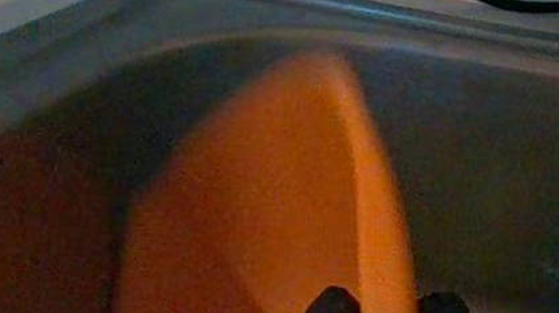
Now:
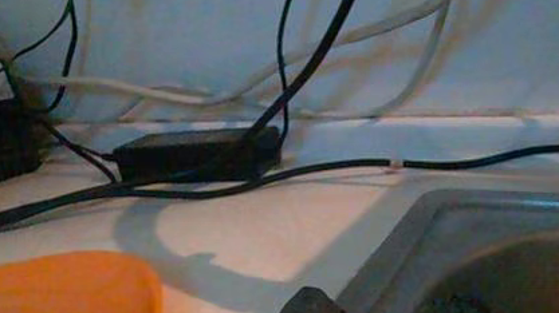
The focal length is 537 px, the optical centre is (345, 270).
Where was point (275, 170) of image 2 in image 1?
out of view
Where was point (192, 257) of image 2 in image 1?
out of view
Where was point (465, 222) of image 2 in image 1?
[196, 4]
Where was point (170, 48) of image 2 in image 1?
out of view
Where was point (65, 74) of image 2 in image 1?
out of view
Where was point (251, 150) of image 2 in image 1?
out of view
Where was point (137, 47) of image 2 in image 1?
out of view
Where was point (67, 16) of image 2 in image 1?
out of view
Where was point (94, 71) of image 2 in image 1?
out of view
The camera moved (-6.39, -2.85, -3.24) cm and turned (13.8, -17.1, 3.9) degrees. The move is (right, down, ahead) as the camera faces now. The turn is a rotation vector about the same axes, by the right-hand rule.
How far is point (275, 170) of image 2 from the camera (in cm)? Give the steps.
Same point in image 1: out of view, so can't triangulate
Estimated depth ≈ 42.5 cm
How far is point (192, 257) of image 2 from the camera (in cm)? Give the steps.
Same point in image 1: out of view, so can't triangulate
Estimated depth ≈ 30.1 cm
